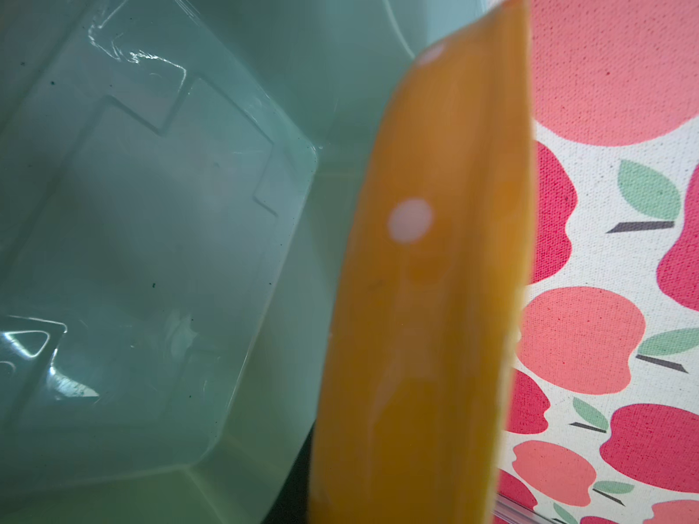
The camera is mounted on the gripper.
How far away from the viewer does point (102, 275) sit in millimeters?
197
closer to camera: point (277, 119) or point (99, 307)?
point (99, 307)
Does the gap between the lens and point (565, 117) exceed 600 millimeters? Answer yes or no.
No
how far away is point (565, 278) from the camera in this shot
(Unit: millimeters)
331
Determine the distance from point (277, 119) to point (683, 194). (Unit: millimeters)
364
